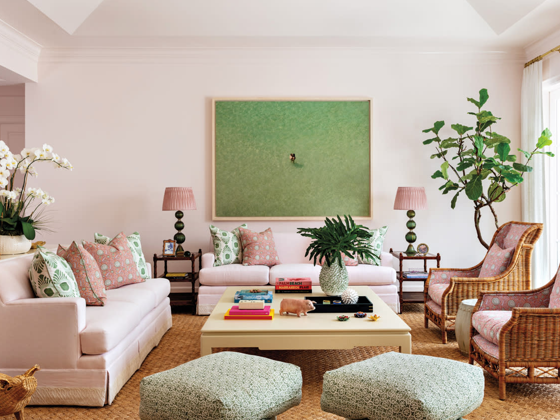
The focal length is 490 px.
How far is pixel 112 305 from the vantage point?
339cm

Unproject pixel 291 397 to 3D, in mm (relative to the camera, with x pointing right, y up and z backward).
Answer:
(50, -835, -2161)

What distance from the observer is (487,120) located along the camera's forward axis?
5.24m

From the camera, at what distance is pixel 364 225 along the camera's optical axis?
5949 millimetres

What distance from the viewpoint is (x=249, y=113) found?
586 cm

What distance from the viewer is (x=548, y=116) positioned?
17.8 ft

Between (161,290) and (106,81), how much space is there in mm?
2972

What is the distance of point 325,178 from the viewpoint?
587cm

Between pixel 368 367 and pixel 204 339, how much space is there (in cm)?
112

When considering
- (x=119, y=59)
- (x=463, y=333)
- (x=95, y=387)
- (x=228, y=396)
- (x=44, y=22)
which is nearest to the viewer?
(x=228, y=396)

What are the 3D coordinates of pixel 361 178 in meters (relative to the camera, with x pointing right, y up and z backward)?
(0.99, 0.38, -5.85)

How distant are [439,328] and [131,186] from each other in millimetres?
3828

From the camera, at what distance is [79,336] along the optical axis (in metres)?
2.79

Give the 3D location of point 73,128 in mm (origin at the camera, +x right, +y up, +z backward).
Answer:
(-2476, 983, -5885)

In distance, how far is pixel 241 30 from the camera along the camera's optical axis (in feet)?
17.5

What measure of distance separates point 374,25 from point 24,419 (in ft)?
15.6

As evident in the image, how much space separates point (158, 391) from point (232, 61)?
461 cm

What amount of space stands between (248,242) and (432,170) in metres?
2.40

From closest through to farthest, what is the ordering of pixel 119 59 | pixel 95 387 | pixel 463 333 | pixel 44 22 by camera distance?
pixel 95 387 → pixel 463 333 → pixel 44 22 → pixel 119 59

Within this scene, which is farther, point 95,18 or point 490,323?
point 95,18

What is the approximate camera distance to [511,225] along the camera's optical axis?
4.31 metres

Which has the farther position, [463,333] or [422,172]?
[422,172]

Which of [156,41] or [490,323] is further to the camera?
[156,41]
